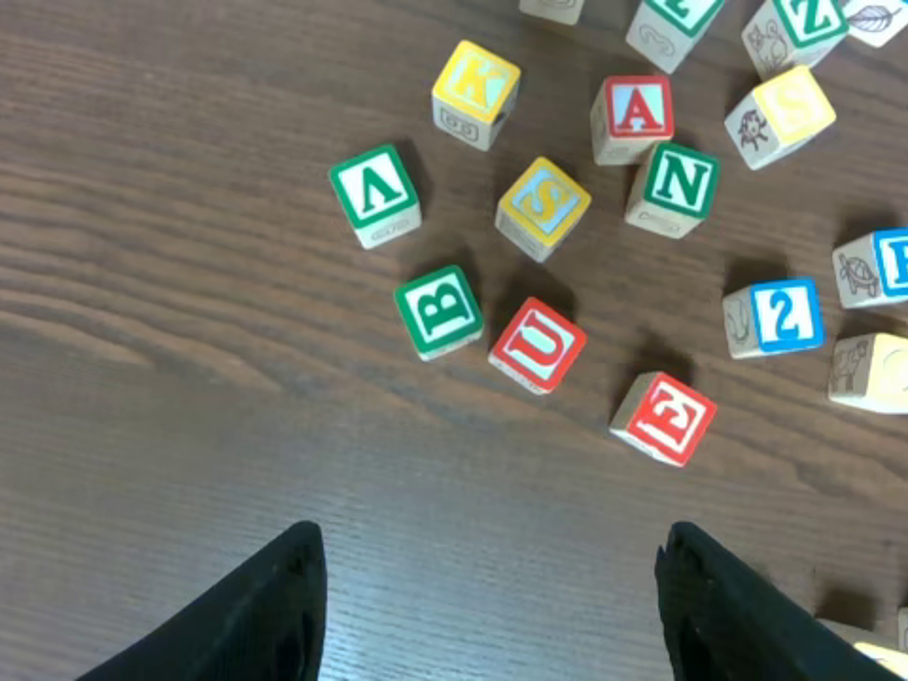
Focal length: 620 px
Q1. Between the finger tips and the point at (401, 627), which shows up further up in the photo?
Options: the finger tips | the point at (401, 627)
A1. the finger tips

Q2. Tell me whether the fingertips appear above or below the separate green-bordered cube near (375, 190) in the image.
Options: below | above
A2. below

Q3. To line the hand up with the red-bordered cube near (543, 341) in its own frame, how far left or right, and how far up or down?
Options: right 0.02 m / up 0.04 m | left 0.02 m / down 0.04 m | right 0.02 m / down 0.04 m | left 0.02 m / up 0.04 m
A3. right 0.02 m / down 0.04 m

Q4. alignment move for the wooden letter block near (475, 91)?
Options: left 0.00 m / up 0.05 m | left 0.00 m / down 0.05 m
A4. left 0.00 m / up 0.05 m

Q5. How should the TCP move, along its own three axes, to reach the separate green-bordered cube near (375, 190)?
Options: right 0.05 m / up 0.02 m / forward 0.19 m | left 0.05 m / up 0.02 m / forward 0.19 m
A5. left 0.05 m / up 0.02 m / forward 0.19 m

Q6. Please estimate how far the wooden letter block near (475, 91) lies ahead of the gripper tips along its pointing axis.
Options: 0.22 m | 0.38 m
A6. 0.22 m

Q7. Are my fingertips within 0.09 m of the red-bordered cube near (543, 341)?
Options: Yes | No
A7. No

